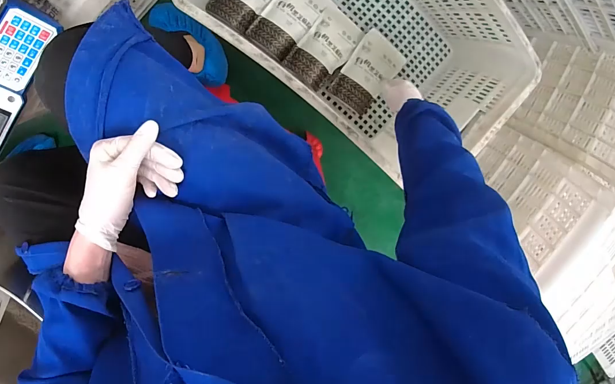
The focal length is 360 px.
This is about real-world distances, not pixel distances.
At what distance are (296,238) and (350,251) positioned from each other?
5.8 cm

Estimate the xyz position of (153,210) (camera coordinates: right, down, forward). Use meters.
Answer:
(-0.165, 0.018, 0.356)

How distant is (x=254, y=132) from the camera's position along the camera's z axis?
1.370ft

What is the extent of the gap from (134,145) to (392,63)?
771 millimetres

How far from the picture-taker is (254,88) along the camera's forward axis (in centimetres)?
98.5

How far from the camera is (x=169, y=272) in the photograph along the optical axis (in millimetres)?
323

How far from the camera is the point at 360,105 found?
2.952 ft

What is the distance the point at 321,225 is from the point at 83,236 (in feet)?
0.850

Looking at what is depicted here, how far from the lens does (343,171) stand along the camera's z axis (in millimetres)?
1057

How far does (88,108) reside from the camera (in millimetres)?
321

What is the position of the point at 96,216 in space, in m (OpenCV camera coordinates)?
(-0.205, 0.019, 0.302)

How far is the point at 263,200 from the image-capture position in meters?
0.385

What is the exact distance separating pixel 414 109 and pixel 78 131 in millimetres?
476

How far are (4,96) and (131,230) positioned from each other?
33.2 cm

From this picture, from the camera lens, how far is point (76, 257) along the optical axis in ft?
0.982

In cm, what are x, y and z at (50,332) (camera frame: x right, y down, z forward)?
(-27.2, 14.5, 28.3)

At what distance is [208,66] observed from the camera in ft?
2.397
